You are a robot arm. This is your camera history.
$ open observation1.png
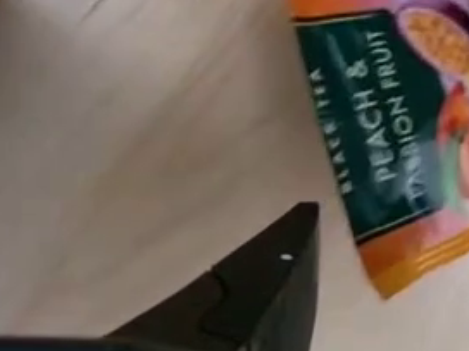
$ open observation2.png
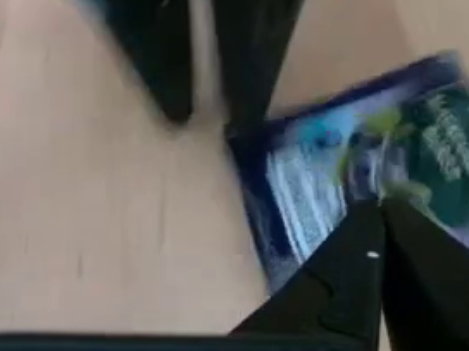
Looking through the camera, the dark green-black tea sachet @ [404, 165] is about sixteen centimetres away.
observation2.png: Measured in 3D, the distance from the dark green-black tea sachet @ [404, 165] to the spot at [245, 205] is five centimetres.
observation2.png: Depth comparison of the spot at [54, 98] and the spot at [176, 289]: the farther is the spot at [54, 98].
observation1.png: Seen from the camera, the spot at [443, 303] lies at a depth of thirteen centimetres.
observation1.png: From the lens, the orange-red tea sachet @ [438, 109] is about twelve centimetres away.
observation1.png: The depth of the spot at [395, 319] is thirteen centimetres.
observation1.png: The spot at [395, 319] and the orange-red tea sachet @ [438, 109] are five centimetres apart.
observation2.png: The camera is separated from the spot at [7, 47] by twenty-two centimetres.
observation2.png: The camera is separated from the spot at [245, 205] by sixteen centimetres.
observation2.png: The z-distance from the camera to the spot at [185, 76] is seventeen centimetres.
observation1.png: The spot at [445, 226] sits thirteen centimetres from the camera.
